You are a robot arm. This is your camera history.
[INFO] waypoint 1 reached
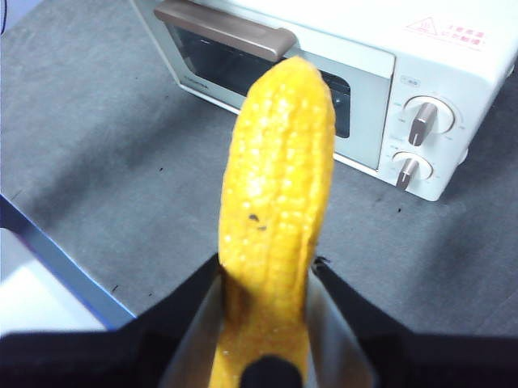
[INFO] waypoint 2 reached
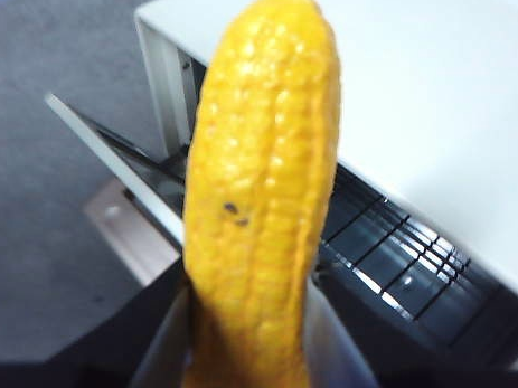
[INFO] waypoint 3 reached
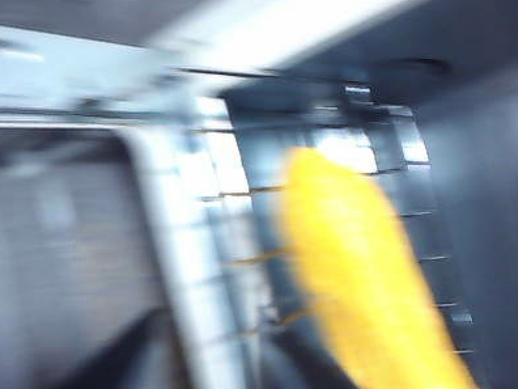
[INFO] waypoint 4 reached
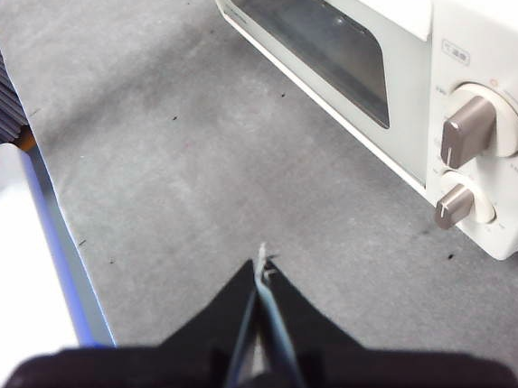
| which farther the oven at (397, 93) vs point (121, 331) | Point (121, 331). |
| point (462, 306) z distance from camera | 11.0 inches. |
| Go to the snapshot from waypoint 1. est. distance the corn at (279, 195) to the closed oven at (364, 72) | 8.2 inches. |
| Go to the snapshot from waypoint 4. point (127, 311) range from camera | 14.1 inches. |
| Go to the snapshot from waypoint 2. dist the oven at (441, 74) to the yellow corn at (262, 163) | 8.2 inches. |
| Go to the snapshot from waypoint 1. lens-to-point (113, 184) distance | 19.3 inches. |
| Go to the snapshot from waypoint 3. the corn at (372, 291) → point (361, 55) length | 4.0 inches. |
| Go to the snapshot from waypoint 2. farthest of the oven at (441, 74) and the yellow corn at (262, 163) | The oven. |
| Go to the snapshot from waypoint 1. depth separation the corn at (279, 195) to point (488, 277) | 10.1 inches. |
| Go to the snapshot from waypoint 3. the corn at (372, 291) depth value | 8.2 inches. |
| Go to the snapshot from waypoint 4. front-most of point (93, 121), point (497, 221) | Point (497, 221). |
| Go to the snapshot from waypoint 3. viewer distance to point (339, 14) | 8.7 inches. |
